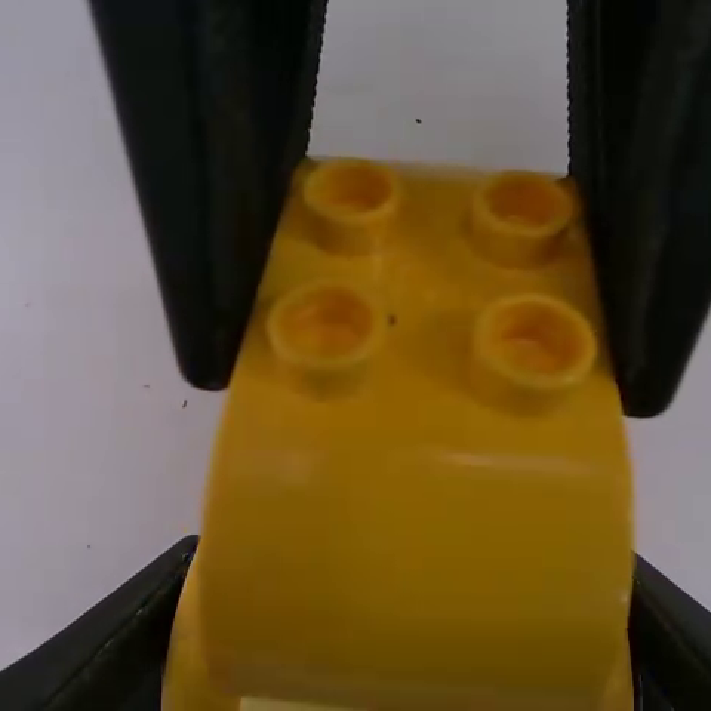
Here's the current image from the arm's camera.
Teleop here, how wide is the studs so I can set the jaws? Around 10 millimeters
